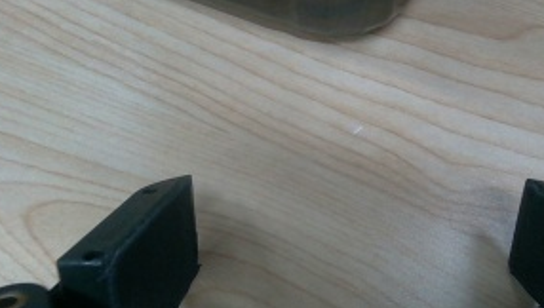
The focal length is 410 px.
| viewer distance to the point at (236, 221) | 4.2 in. |
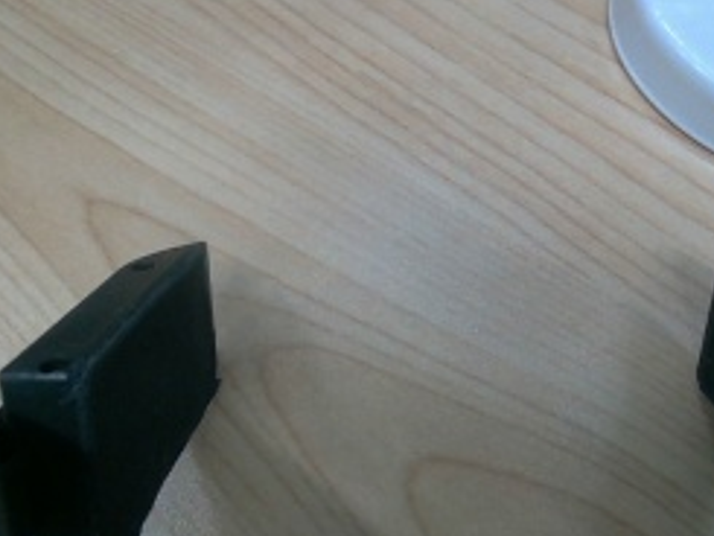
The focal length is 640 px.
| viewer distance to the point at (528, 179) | 4.6 in. |
